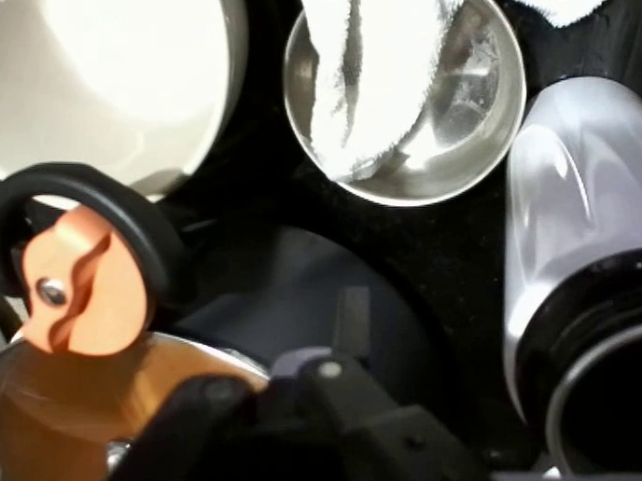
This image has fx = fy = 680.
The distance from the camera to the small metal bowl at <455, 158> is 31 cm.
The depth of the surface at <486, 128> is 31 cm.
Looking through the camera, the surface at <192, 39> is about 35 cm away.
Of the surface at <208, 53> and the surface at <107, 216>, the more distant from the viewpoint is the surface at <208, 53>.
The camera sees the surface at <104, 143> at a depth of 36 cm.
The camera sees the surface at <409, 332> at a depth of 35 cm.
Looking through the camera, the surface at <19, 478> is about 37 cm away.
